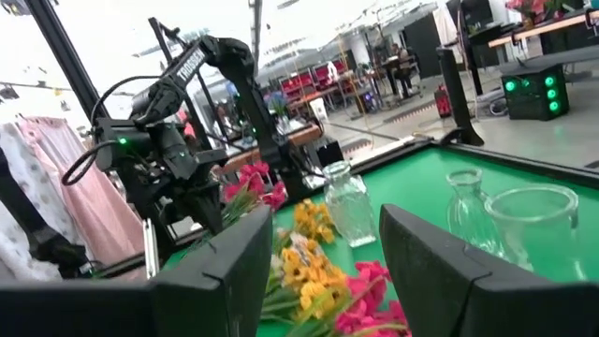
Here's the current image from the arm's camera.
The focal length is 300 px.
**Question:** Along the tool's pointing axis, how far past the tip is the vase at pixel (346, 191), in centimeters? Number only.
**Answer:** 32.2

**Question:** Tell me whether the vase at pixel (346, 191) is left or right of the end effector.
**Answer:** right

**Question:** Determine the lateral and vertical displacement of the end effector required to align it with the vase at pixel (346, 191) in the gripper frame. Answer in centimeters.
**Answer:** right by 6.2, down by 14.1

